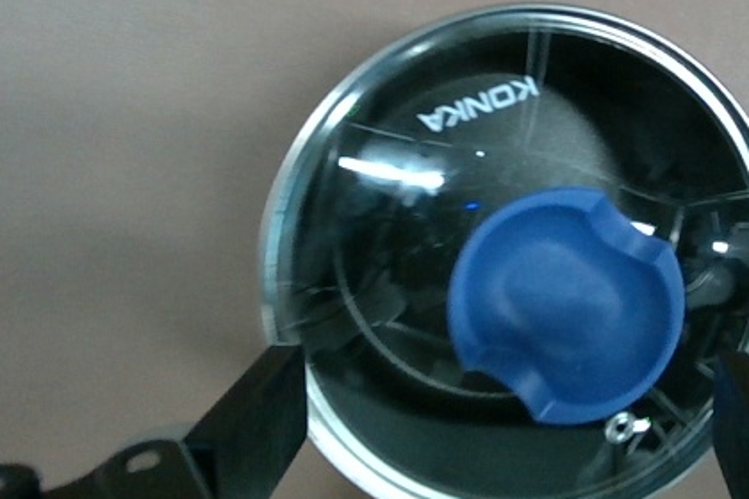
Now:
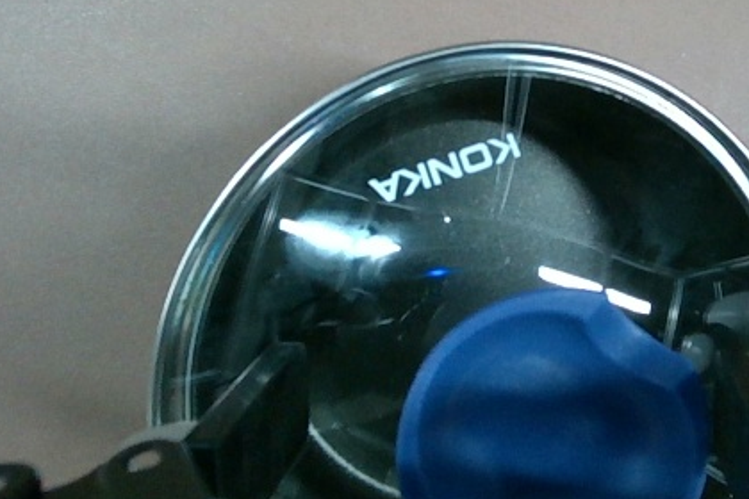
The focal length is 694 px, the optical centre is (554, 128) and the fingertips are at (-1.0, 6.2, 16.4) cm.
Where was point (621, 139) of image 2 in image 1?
[625, 87]
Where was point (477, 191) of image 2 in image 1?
[506, 129]
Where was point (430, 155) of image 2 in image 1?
[465, 95]
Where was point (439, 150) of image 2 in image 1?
[472, 91]
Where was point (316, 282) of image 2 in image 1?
[375, 205]
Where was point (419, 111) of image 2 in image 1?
[456, 63]
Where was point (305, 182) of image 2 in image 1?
[361, 127]
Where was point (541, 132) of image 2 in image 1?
[558, 82]
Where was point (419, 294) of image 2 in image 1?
[459, 219]
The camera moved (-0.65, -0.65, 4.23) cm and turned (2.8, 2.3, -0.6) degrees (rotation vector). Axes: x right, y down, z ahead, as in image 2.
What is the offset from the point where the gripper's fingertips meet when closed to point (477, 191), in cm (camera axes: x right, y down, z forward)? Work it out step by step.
Same point in image 1: (506, 129)
Lens distortion: small
Without the rotation = (506, 129) rotated by (-2.8, -2.3, 0.6) degrees = (478, 162)
Disparity in y = 162 - 191 = -29 px
Pixels from centre = 162 - 128 = 34 px
Depth = (focal length * move down - pixels from centre * move ahead) / disparity = (694 * (-0.65) - 34 * 4.23) / (-29) = (-451.1 - 143.82) / (-29) = -594.92 / (-29) = 20.5 cm
Right of the camera = (x - centre x) * depth / focal length = (477 - 554) * 20.5 / 694 = -2.3 cm
Down from the camera = (y - centre y) * depth / focal length = (191 - 128) * 20.5 / 694 = 1.9 cm
Offset = (right, down, depth) - fingertips = (-2.3, 1.9, 20.5) - (-1.0, 6.2, 16.4) = (-1.3, -4.3, 4.1) cm
Between the fingers? no
